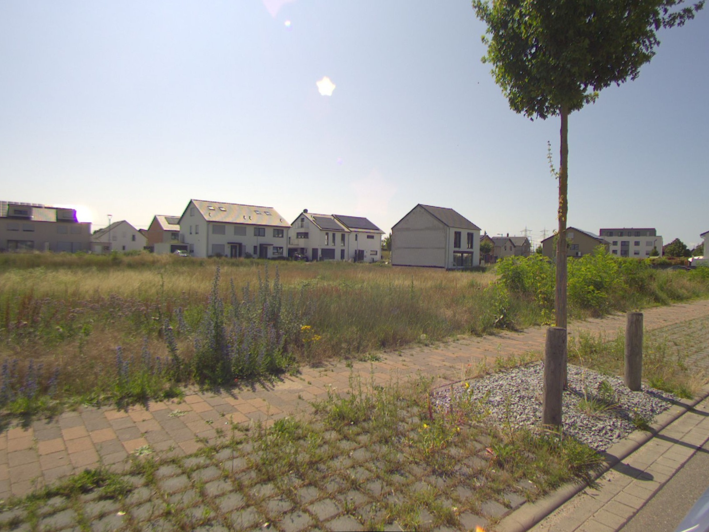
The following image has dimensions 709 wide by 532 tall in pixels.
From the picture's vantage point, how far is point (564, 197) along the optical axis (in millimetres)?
4668

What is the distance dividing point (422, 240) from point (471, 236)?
7.85 m

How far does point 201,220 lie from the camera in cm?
6807

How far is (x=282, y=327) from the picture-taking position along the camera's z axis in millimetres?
6476

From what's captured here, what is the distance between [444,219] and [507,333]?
192ft

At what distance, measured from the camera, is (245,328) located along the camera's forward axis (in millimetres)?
5615

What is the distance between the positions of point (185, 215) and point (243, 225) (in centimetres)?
1116

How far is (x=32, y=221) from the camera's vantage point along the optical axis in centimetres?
8229

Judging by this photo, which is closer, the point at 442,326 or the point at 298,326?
the point at 298,326

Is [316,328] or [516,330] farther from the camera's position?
[516,330]

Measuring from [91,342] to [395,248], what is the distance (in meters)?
67.7

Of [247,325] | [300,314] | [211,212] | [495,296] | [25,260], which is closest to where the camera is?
[247,325]

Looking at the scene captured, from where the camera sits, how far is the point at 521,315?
9.37 metres

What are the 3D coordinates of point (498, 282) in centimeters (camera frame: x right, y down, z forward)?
(355, 39, 1066)

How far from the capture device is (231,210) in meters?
73.2

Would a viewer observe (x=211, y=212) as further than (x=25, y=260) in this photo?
Yes

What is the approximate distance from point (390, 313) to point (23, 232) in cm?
9540

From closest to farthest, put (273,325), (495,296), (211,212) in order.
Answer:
(273,325), (495,296), (211,212)

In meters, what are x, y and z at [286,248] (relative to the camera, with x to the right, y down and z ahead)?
(-11.46, -2.96, 75.35)

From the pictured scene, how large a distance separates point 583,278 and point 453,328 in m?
6.19

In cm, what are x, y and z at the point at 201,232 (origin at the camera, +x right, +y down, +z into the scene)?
(-2317, -491, 6817)

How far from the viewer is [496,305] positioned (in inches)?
326

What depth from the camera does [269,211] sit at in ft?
255
